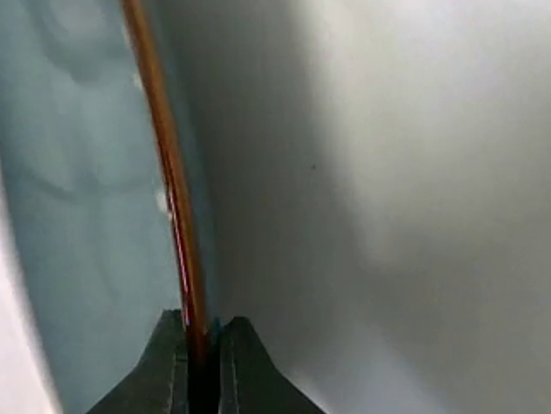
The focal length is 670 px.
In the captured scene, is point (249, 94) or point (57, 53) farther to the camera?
point (57, 53)

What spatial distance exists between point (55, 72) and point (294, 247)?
11.1cm

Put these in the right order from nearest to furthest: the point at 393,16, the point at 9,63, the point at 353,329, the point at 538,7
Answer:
the point at 538,7 → the point at 393,16 → the point at 353,329 → the point at 9,63

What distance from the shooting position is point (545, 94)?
0.10 metres

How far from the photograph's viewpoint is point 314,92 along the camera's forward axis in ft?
0.47

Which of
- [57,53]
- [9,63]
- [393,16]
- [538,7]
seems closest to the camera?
[538,7]

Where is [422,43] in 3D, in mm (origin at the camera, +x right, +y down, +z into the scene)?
(25, -28, 120)

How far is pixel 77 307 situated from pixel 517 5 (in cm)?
17.6

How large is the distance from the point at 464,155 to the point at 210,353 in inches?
2.23

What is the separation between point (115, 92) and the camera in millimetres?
196

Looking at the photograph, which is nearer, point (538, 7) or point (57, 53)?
point (538, 7)

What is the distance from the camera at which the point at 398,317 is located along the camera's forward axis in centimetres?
13.8

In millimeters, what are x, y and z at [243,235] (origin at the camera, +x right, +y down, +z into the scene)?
(-9, 8, 175)

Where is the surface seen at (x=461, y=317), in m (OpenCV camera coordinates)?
(0.034, 0.020, 0.126)

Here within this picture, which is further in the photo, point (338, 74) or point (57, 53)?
point (57, 53)

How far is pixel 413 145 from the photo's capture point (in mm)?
126

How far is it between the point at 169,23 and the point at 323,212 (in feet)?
0.23

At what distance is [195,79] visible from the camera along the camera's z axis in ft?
0.58

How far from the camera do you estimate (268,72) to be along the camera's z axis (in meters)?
0.15

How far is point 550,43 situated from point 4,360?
0.40 m

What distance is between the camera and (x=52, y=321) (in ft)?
0.79

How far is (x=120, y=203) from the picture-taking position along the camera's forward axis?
8.11 inches

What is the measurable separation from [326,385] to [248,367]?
0.06 metres
